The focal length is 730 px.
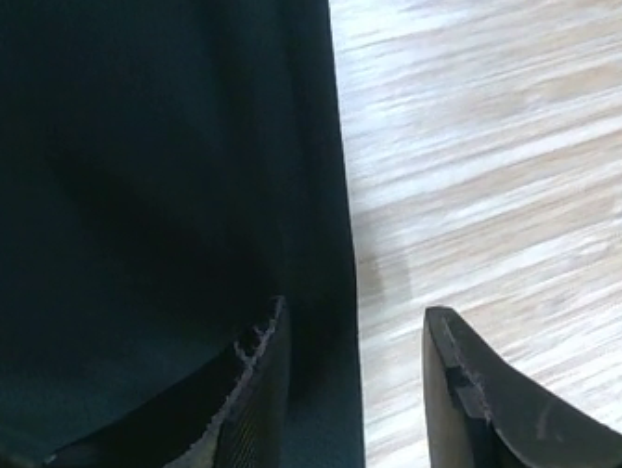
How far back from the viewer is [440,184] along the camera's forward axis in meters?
0.155

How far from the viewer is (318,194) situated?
5.64 inches

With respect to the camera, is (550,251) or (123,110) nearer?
(123,110)

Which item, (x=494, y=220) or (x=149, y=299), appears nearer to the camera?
(x=149, y=299)

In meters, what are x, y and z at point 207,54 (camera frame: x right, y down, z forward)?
(-0.018, -0.031, 0.127)

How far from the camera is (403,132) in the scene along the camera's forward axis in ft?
0.482

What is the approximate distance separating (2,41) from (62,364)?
61 mm

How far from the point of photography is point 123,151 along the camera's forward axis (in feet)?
0.425

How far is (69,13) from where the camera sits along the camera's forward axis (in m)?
0.118

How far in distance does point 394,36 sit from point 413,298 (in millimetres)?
59

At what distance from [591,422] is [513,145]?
3.22 inches

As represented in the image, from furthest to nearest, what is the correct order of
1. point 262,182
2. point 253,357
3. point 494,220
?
1. point 494,220
2. point 262,182
3. point 253,357

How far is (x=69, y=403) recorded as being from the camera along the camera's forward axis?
0.482 feet

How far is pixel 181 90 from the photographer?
0.128m

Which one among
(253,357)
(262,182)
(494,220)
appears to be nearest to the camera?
(253,357)

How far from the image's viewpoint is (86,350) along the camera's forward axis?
143mm

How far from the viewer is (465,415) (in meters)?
0.090

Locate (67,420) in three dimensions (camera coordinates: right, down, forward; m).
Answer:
(-0.048, 0.037, 0.148)

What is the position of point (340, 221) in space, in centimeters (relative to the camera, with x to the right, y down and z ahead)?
(0.6, -0.2, 14.8)

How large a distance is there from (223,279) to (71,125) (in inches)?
1.59

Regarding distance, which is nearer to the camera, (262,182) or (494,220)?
(262,182)

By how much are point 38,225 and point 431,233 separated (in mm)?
79

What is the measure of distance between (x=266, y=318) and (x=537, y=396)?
0.198 ft
